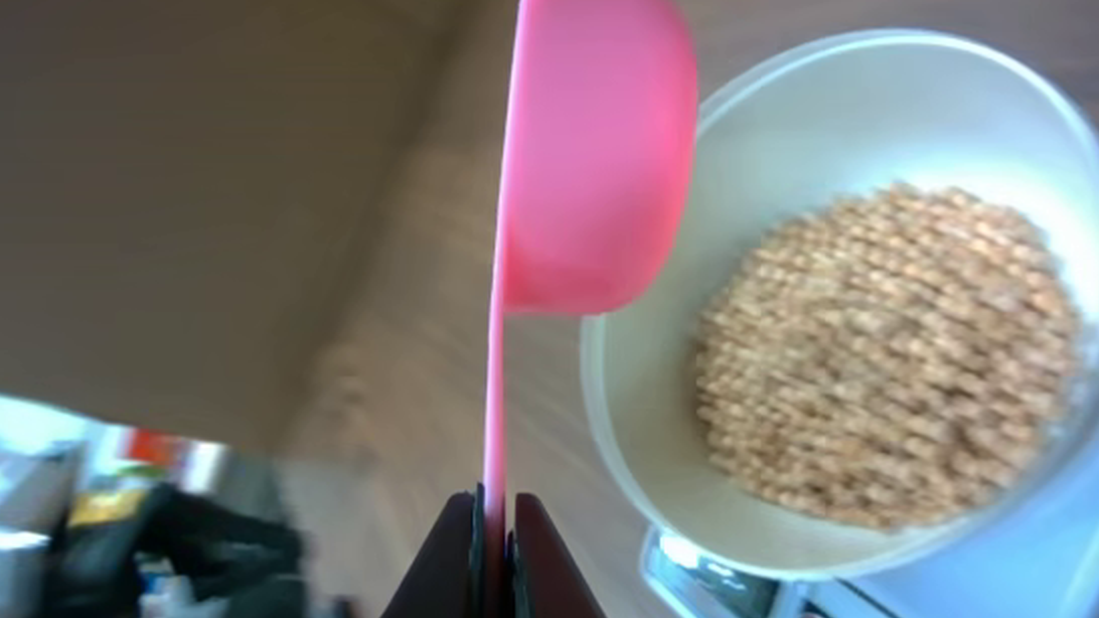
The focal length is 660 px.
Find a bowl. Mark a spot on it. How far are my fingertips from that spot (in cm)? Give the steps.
Where the fingertips would meet: at (495, 526), depth ≈ 9.5 cm
Bowl: at (876, 107), depth ≈ 21.5 cm
Ahead = object depth - fingertip depth = 21.5 - 9.5 = 12.0 cm
Right of the fingertips ≈ 12.6 cm
Down from the fingertips ≈ -9.4 cm
Straight-line distance = sqrt(ahead^2 + right^2 + down^2) = sqrt(12.0^2 + 12.6^2 + (-9.4)^2) = 19.8 cm
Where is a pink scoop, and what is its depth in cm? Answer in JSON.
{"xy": [598, 139], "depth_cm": 9.7}
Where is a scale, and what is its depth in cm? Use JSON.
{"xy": [1019, 588], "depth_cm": 19.3}
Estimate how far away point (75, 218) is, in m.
0.802
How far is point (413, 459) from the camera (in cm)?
60.1
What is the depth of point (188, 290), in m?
0.868
